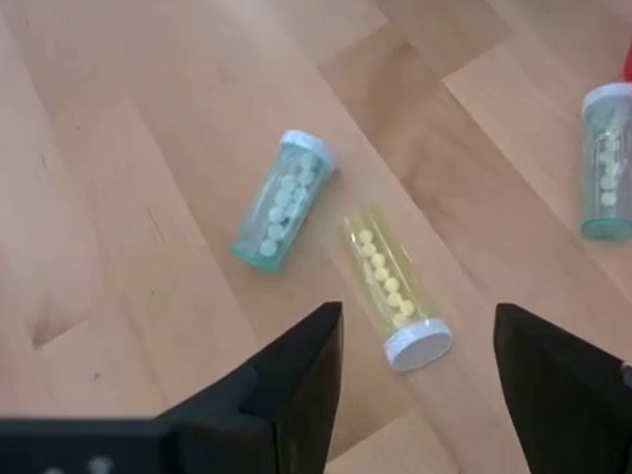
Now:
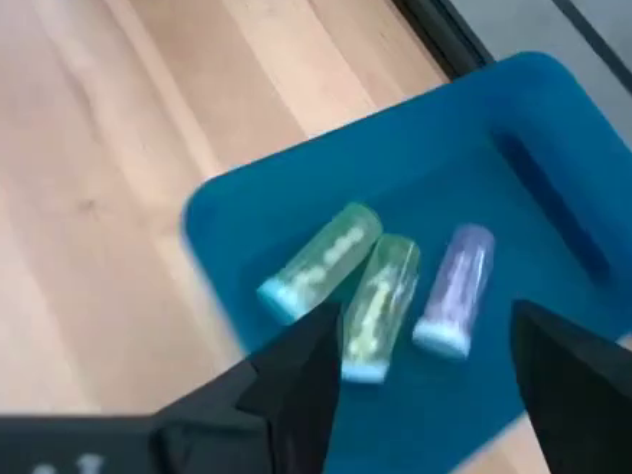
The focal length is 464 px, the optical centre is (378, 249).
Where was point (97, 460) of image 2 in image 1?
on the gripper
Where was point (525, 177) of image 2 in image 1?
out of view
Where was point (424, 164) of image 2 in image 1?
out of view
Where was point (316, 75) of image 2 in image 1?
out of view
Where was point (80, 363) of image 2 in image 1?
out of view
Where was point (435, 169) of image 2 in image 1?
out of view
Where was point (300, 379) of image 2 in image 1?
on the gripper
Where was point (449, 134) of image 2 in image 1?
out of view
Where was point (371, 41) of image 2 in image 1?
out of view
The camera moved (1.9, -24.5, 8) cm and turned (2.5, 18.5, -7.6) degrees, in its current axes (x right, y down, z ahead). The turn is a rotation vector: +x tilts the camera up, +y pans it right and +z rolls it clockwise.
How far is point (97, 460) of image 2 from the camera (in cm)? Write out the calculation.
Same point in image 1: it moves with the camera, so can't triangulate
Depth by eye ≈ 3.3 cm
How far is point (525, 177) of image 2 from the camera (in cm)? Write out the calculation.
Same point in image 1: out of view, so can't triangulate
Depth by eye ≈ 26.8 cm
